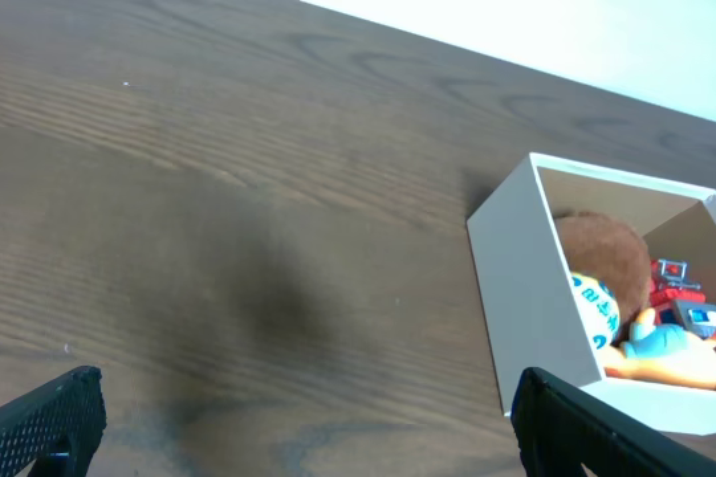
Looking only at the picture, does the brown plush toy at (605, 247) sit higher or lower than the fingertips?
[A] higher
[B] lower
[A]
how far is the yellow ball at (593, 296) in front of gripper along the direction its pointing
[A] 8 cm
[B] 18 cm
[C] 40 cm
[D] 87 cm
[B]
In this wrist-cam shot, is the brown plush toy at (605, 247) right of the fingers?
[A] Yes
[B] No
[A]
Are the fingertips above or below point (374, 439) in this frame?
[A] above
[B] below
[A]
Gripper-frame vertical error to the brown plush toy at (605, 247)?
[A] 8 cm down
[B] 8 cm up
[A]
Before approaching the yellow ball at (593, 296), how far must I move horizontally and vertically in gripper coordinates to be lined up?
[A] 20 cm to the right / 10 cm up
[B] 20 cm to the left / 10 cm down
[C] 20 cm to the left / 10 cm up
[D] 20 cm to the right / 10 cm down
[D]
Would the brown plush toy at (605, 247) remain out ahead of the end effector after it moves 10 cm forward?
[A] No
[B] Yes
[B]
